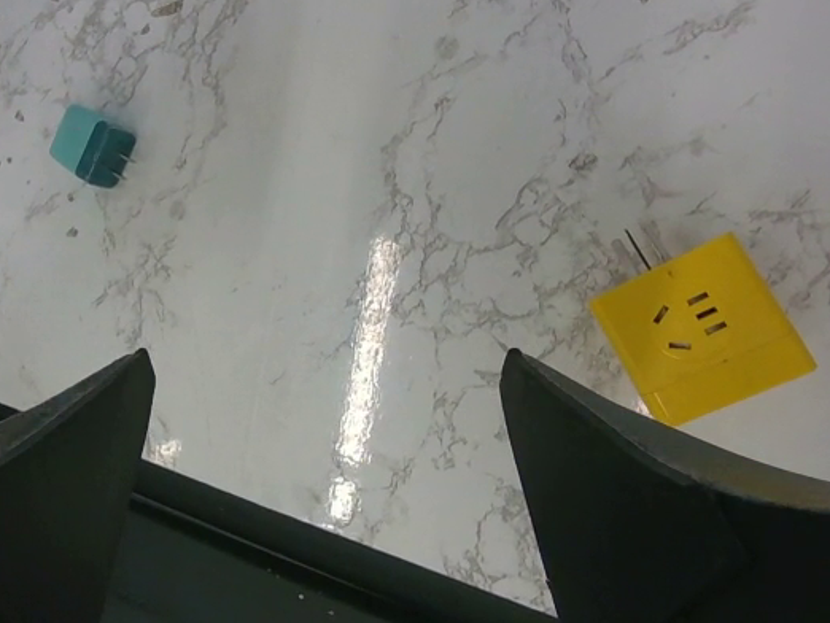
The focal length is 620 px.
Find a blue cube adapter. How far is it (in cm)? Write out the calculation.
Position in the image: (93, 148)
Opposite edges: (57, 130), (126, 164)
Span in the image = sqrt((126 - 57)**2 + (164 - 130)**2) = 77 px
Real span ~ 5.0 cm
Distance from the camera = focal length * real span / span in the image = 620 * 5.0 / 77 = 40.3 cm
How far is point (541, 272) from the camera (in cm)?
31.5
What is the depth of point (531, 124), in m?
0.318
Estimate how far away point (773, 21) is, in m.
0.277
